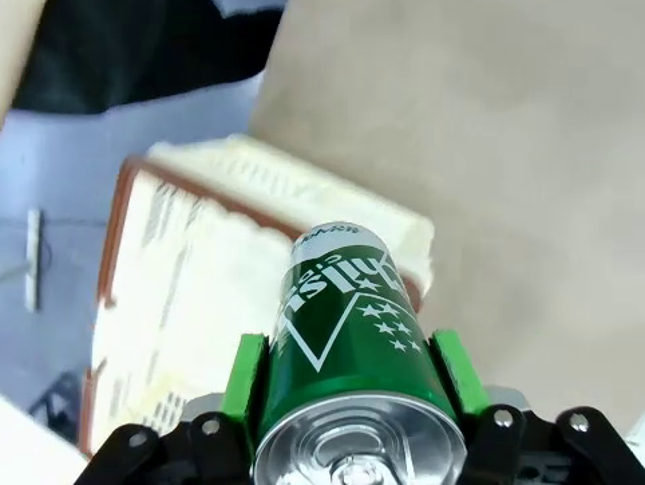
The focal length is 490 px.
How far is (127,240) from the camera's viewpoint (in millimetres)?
398

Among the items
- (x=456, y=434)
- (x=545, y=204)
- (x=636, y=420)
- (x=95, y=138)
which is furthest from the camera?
(x=95, y=138)

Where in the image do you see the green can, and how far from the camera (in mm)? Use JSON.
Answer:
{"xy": [344, 353], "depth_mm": 114}

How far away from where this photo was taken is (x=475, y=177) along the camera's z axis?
489 mm

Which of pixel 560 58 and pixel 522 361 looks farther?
pixel 522 361

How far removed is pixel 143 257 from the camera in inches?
17.61

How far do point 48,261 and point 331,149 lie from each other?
5.840 feet

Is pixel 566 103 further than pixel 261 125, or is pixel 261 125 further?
pixel 261 125

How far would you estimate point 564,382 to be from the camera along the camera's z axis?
0.524 metres

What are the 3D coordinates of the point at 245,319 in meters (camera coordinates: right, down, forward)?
(-0.098, 0.097, 0.606)

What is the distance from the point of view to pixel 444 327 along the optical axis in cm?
54.3

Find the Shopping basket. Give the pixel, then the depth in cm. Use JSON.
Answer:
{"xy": [182, 284], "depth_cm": 58.2}

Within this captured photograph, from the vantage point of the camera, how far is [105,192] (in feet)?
5.484

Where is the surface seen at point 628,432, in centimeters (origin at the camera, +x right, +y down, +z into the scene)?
(40.0, 25.7, 51.9)

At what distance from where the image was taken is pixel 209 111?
147.1 cm

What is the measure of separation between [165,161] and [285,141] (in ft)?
0.625

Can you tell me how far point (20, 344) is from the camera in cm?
204.5

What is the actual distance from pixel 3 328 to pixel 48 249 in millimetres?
642

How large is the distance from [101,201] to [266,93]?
55.10 inches
